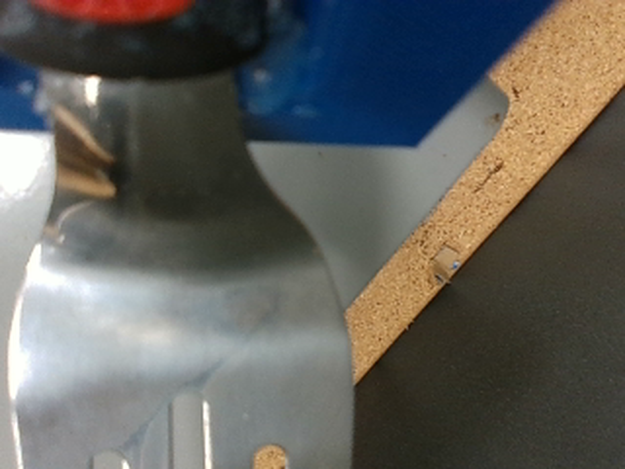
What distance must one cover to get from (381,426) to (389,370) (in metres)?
0.043

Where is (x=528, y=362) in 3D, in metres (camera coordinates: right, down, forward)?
(0.108, 0.068, 0.314)

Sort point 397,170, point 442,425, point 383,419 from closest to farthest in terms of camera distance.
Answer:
point 397,170 → point 442,425 → point 383,419

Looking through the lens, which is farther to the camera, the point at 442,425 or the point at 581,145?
the point at 581,145

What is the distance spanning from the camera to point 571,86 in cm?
39.7

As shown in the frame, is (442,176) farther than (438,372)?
No

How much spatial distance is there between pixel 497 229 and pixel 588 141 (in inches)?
3.20

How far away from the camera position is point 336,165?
0.447ft

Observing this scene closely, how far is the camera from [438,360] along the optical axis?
1.220 feet

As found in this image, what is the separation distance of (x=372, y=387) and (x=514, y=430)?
130 mm

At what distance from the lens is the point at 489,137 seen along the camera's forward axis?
14.1 cm

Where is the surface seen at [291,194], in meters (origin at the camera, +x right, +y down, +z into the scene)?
(-0.007, -0.009, 0.136)

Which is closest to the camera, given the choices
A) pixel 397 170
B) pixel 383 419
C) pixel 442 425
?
pixel 397 170

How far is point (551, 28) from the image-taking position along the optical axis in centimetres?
38.5

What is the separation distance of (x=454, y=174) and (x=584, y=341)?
192 millimetres

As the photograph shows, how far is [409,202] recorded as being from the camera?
0.464 feet

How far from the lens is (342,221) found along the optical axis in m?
0.140

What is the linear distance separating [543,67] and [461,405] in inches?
8.72

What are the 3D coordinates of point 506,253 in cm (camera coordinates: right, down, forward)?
(12.0, 1.4, 38.8)

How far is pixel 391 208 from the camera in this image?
141 mm

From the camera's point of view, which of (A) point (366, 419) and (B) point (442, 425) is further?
(A) point (366, 419)

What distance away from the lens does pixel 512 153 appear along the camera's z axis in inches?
15.85

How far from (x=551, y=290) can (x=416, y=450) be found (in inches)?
4.59
